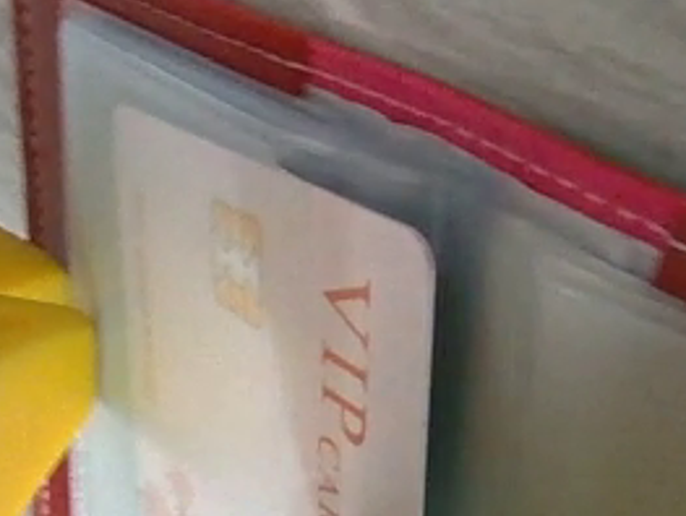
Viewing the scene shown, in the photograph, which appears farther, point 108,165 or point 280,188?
point 108,165

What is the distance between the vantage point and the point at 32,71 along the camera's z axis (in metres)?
0.143

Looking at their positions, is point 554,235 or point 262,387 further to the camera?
point 262,387

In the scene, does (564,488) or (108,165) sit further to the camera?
(108,165)

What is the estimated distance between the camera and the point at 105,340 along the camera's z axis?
13.6cm

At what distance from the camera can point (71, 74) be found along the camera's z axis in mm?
129

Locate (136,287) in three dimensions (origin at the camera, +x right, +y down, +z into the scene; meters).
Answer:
(-0.025, 0.004, 0.126)

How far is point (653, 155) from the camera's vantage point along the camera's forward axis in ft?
0.248

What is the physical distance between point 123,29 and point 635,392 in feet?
0.246

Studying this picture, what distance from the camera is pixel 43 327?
0.411 ft

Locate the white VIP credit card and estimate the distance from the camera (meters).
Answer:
(283, 360), 0.103 meters

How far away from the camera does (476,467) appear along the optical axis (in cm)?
9.3

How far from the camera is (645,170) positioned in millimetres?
76

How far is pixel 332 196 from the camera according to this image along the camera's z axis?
0.300 ft

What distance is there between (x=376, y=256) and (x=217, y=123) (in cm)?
2.8

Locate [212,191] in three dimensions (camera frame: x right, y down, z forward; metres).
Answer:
(-0.014, -0.007, 0.108)

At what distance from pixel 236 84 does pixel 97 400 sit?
0.056 meters

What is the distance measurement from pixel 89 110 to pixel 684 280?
0.081 m
